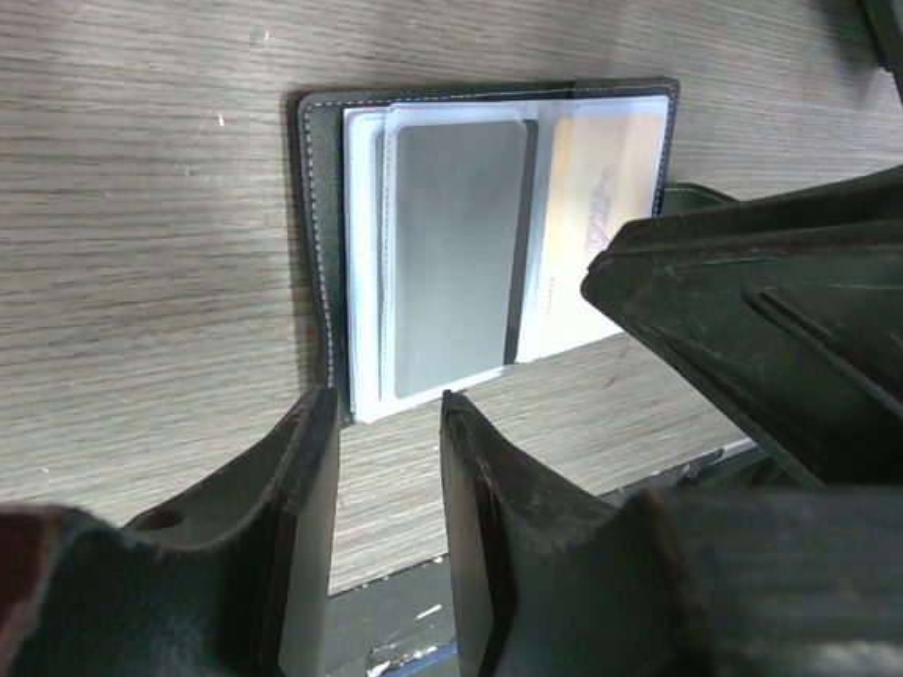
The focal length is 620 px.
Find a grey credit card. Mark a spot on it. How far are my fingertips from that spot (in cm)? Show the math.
Where the fingertips would meet: pixel (388, 405), depth: about 14.9 cm
Grey credit card: pixel (465, 176), depth: about 18.7 cm
Forward = object depth - fingertip depth = 18.7 - 14.9 = 3.8 cm
Right of the fingertips: about 2.3 cm
Down from the fingertips: about -6.5 cm
Total distance = sqrt(forward^2 + right^2 + down^2) = sqrt(3.8^2 + 2.3^2 + (-6.5)^2) = 7.9 cm
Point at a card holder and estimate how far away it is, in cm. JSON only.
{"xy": [329, 161], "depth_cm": 16.7}
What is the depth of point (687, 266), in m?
0.139
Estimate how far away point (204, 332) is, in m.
0.172
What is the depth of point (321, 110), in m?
0.162
